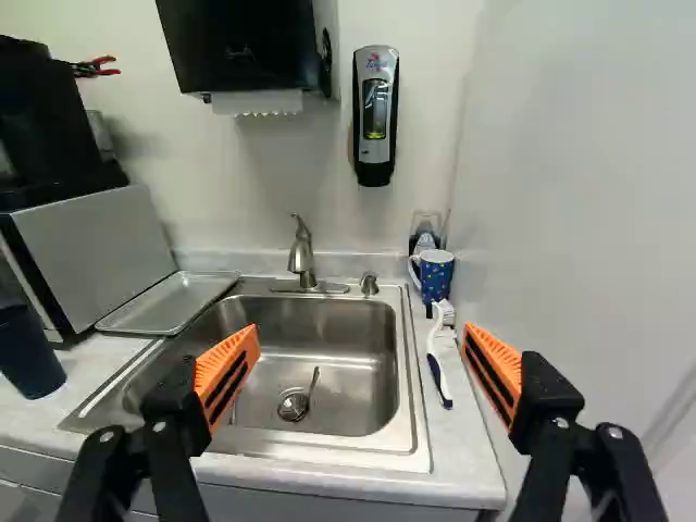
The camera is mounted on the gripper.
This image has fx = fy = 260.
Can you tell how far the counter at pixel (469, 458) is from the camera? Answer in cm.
38.0 cm.
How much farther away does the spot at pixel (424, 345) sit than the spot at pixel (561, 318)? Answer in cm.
33.4 cm.
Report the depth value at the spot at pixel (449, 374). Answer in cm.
50.8 cm.
